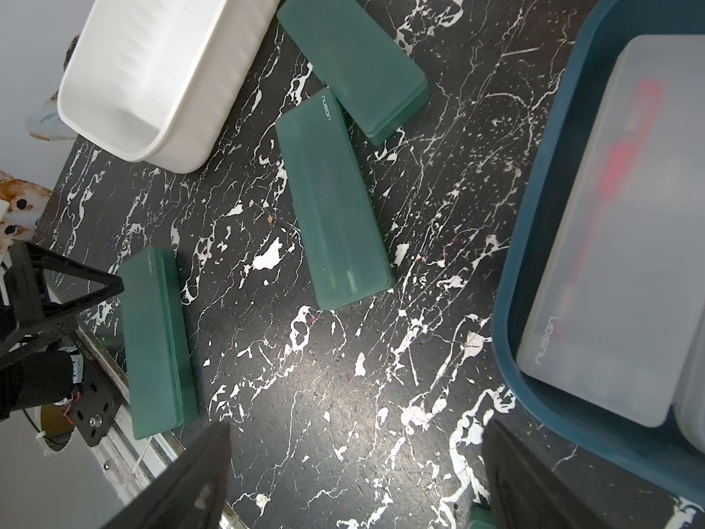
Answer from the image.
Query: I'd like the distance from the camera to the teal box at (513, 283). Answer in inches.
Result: 6.5 in
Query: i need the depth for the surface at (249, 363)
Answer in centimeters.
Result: 31.4 cm
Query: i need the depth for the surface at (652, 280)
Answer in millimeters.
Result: 157 mm
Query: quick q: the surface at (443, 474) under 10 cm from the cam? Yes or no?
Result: no
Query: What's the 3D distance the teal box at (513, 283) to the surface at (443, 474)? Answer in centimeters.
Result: 15.7 cm
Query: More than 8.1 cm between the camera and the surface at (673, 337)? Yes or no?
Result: yes
